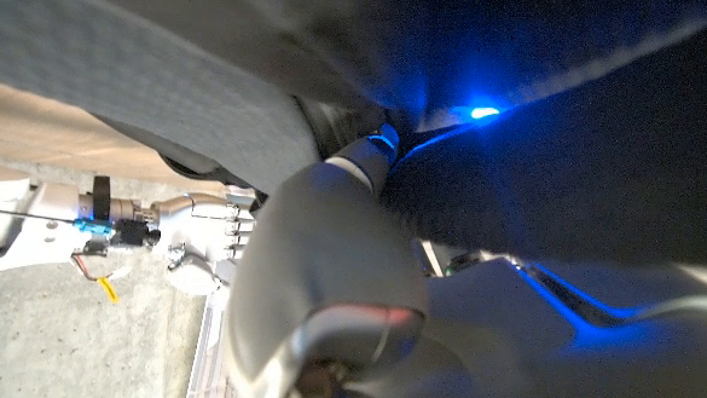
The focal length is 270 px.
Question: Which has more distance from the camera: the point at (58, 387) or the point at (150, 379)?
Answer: point at (150, 379)

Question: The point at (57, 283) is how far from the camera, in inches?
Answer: 24.2

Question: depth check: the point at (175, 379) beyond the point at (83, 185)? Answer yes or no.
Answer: yes

